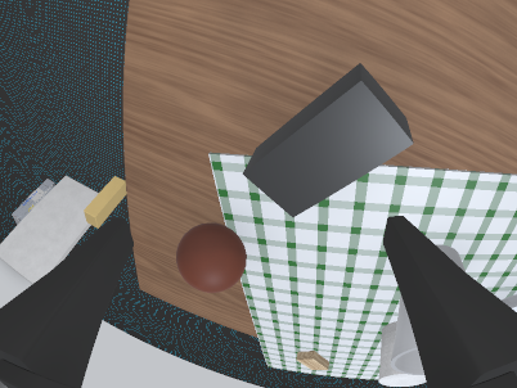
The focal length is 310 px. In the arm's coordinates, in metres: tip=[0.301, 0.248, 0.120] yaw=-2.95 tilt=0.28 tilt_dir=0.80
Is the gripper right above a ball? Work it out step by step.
Ball: at (211, 257)
Going straight down, the gripper lands at: (286, 149)
Error right in the image ≈ -0.051 m
Error up in the image ≈ -0.089 m
Image right, in the arm's axes = (cos(yaw), sin(yaw)) = (cos(-2.95), sin(-2.95)) = (-0.982, -0.190)
Image up, in the arm's axes = (-sin(yaw), cos(yaw)) = (0.190, -0.982)
Move = error right * image right + error up * image up = -0.051 * (-0.982, -0.190) + (-0.089) * (0.190, -0.982) = (0.033, 0.097) m
Target = tip + move = (0.301, 0.248) + (0.033, 0.097) = (0.334, 0.345) m
Length of the move = sqrt(0.033^2 + 0.097^2) = 0.102 m
Lined up (within 0.02 m)? 0.102 >= 0.02, so no
